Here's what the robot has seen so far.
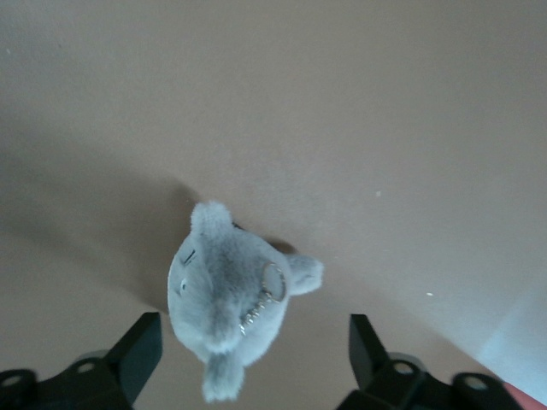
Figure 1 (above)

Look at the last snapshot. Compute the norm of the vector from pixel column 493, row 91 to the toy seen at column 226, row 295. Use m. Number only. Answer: 0.308
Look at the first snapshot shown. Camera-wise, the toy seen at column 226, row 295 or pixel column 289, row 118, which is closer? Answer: toy seen at column 226, row 295
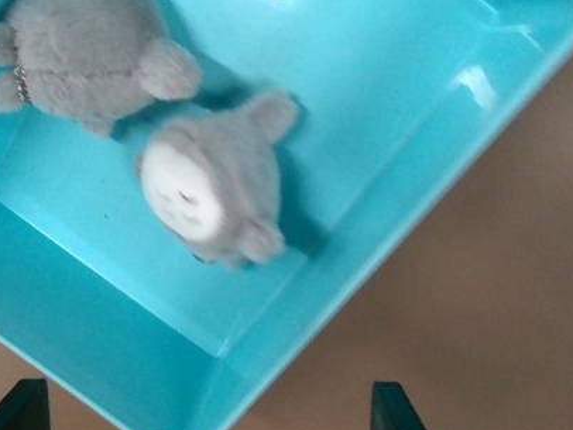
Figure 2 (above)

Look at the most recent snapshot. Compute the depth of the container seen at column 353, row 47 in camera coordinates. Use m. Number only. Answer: 0.333
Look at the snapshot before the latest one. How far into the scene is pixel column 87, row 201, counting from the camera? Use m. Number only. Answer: 0.206
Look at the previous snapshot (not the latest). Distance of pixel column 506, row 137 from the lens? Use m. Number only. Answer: 0.329
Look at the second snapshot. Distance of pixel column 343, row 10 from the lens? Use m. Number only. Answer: 0.327
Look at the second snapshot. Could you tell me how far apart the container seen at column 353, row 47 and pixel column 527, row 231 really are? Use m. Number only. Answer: 0.161
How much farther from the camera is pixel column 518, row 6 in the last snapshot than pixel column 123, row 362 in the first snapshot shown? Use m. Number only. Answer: 0.166
